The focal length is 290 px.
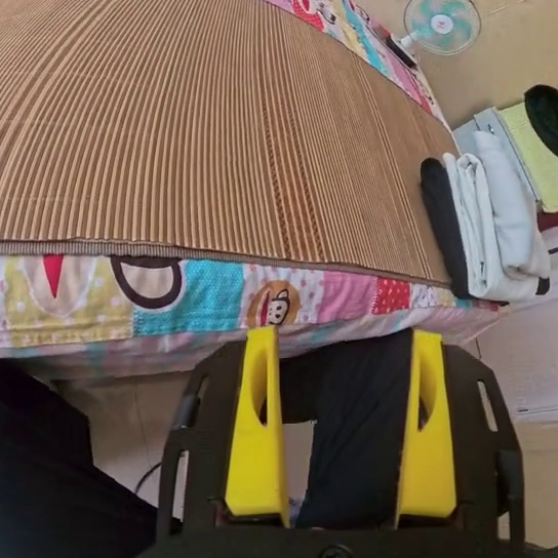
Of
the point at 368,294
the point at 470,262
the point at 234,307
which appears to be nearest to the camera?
the point at 234,307

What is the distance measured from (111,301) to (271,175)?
0.23 m

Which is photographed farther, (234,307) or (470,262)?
(470,262)

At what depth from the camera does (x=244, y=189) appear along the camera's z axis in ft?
1.07

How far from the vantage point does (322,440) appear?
0.40 meters

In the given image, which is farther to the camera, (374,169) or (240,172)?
(374,169)

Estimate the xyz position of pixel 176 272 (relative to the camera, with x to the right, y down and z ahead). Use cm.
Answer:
(-8.9, -0.8, 25.0)

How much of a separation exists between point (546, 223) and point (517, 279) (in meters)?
1.76

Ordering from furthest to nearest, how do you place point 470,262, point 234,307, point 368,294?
point 470,262 > point 368,294 > point 234,307

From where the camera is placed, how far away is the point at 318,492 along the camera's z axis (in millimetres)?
327

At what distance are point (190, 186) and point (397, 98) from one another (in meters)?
0.84

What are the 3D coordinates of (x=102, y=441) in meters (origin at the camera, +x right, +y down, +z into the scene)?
(-0.455, 0.356, 0.575)

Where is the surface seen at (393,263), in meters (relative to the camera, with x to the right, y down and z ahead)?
(0.181, -0.030, 0.443)

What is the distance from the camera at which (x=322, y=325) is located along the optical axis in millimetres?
362

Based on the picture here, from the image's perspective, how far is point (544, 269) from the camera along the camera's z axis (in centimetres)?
49.6

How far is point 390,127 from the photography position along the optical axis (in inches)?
26.22

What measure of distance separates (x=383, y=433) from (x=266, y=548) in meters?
0.38

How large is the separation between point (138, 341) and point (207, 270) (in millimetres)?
88

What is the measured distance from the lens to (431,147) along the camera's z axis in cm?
81.1

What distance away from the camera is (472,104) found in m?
1.59

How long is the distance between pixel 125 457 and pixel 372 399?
2.025ft

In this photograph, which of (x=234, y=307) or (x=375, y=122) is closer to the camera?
(x=234, y=307)

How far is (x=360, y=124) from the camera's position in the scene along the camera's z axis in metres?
0.57
